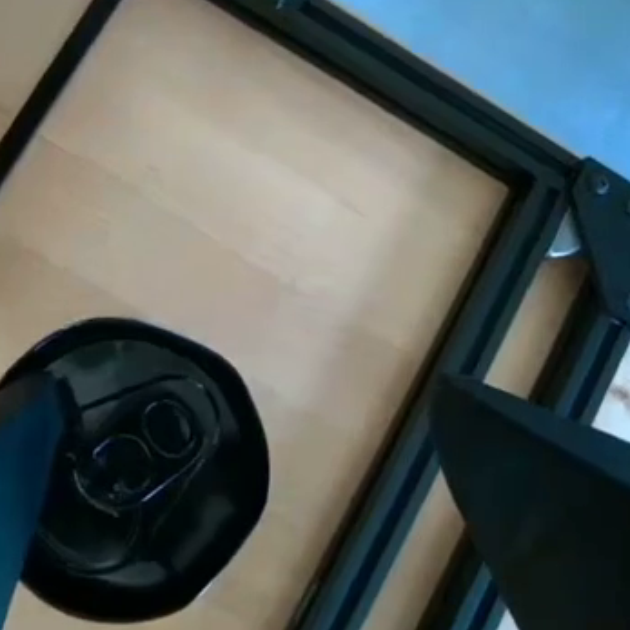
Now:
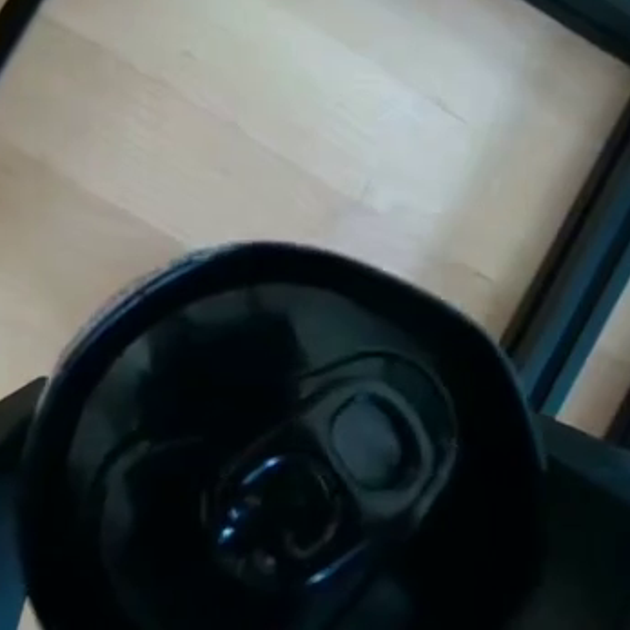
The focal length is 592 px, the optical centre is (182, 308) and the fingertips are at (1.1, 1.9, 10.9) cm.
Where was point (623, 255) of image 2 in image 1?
[495, 328]
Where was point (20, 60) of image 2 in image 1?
[21, 170]
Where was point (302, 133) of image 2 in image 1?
[245, 231]
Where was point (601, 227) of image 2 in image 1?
[479, 306]
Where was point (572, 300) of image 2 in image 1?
[458, 365]
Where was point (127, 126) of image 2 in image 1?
[106, 223]
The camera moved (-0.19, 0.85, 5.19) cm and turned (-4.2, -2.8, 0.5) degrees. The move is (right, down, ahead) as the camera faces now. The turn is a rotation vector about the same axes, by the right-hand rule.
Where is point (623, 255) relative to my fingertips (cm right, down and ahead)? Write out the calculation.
Match in image 1: (495, 328)
Lens distortion: small
Without the rotation = (495, 328) rotated by (4.2, 2.8, -0.5) degrees = (533, 282)
Shift in x = 533 - 623 = -90 px
Pixels from centre = 533 - 182 = 351 px
Depth = (focal length * move right - pixels from centre * move ahead) / shift = (592 * (-0.19) - 351 * 5.19) / (-90) = (-112.48 - 1821.69) / (-90) = -1934.17 / (-90) = 21.5 cm
Right of the camera: about 16.3 cm
Down from the camera: about -2.0 cm
From the fingertips = (right, down, depth) - fingertips = (16.3, -2.0, 21.5) - (1.1, 1.9, 10.9) = (15.2, -3.9, 10.6) cm
Would the fingertips close on that exact spot? no
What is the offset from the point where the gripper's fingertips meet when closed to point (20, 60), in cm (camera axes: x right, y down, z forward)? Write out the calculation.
Match in image 1: (21, 170)
Lens distortion: small
Without the rotation = (21, 170) rotated by (4.2, 2.8, -0.5) degrees = (47, 127)
Shift in y = 127 - 60 = 67 px
Pixels from centre = 127 - 308 = -181 px
Depth = (focal length * move down - pixels from centre * move ahead) / shift = (592 * 0.85 - (-181) * 5.19) / 67 = (503.2 - (-939.39)) / 67 = 1442.59 / 67 = 21.5 cm
Right of the camera = (x - centre x) * depth / focal length = (20 - 182) * 21.5 / 592 = -5.9 cm
Down from the camera = (y - centre y) * depth / focal length = (60 - 308) * 21.5 / 592 = -9.0 cm
From the fingertips = (right, down, depth) - fingertips = (-5.9, -9.0, 21.5) - (1.1, 1.9, 10.9) = (-7.0, -10.9, 10.6) cm
Would the fingertips close on that exact spot? no
